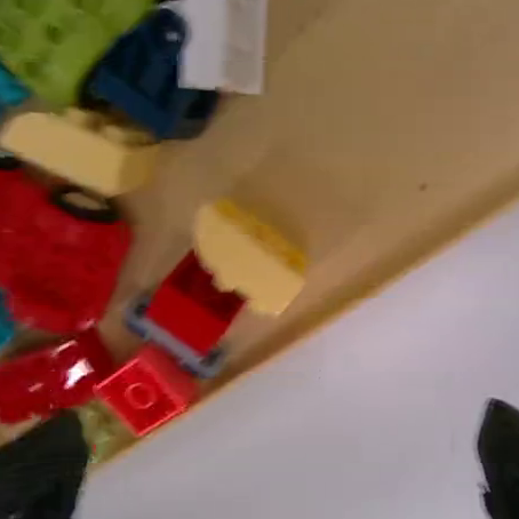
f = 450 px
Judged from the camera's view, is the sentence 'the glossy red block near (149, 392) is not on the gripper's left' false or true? false
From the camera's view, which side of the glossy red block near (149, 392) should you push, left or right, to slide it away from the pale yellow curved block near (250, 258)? right
